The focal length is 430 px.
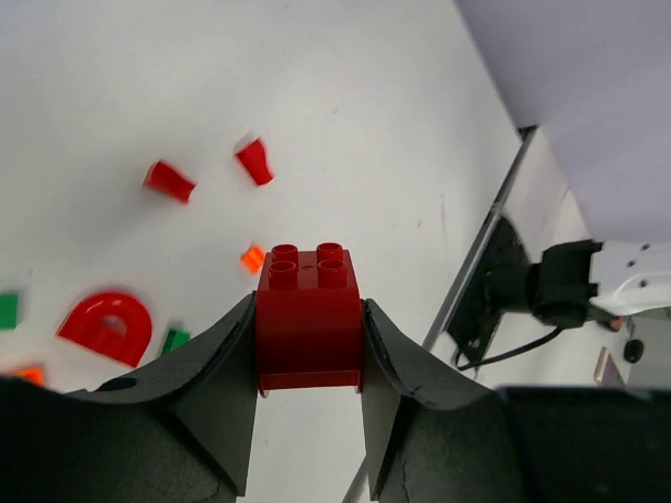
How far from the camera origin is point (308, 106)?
388mm

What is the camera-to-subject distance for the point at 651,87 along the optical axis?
0.555 metres

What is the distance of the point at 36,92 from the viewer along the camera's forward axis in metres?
0.253

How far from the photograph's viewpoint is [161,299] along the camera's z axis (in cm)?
29.5

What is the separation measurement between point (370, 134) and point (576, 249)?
0.246 meters

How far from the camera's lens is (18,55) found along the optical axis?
248 millimetres

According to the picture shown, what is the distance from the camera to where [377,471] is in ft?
0.296

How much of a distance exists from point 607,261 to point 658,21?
1.015 feet

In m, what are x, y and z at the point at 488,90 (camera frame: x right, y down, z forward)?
(0.211, -0.223, 0.594)

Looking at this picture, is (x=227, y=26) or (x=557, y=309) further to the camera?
(x=557, y=309)

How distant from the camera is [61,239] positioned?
258 millimetres

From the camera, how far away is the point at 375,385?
0.095m

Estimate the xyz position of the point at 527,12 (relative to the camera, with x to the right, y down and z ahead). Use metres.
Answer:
(0.250, -0.311, 0.558)

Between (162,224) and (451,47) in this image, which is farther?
(451,47)

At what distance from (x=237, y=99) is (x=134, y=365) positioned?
0.700 feet

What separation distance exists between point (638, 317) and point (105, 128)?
1.094m

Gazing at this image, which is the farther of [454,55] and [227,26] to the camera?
[454,55]
